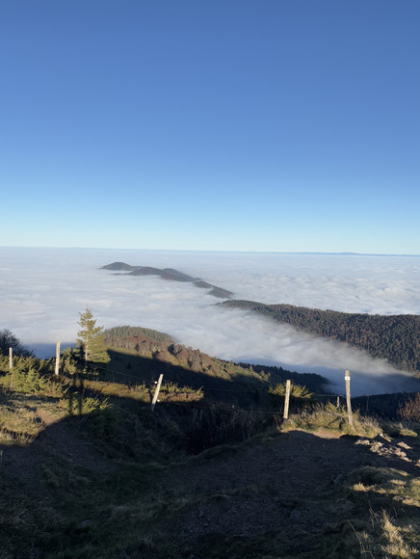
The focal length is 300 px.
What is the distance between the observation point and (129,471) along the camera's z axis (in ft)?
36.0

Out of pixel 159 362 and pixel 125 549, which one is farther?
pixel 159 362

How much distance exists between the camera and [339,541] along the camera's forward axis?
16.3 feet

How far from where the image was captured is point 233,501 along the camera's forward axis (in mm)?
7657

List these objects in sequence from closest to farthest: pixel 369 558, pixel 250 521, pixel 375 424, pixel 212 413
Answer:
pixel 369 558, pixel 250 521, pixel 375 424, pixel 212 413

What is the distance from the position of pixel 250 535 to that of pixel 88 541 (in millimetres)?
3365

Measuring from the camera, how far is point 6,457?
8.46 metres

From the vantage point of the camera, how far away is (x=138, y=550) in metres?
5.58

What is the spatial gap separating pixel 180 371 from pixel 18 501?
73.0 m

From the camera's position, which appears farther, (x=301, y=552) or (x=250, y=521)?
(x=250, y=521)

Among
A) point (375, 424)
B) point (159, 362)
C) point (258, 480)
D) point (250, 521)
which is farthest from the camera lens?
point (159, 362)

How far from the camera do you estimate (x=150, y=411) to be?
16.6 meters

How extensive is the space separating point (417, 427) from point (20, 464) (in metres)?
15.9

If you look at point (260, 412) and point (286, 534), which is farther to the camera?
point (260, 412)

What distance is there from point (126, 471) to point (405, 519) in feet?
29.4

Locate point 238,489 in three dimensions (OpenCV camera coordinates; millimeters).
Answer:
(786, 5914, 8364)

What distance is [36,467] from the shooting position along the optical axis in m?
8.63

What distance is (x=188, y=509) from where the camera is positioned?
737cm

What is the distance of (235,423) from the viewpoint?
15.1 m

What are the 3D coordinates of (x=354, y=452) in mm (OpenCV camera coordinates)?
(5105, 6237, 10717)

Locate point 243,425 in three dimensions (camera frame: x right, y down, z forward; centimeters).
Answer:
(162, 730, 1478)

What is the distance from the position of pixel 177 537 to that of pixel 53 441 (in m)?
6.76

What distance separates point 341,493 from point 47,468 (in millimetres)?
8092
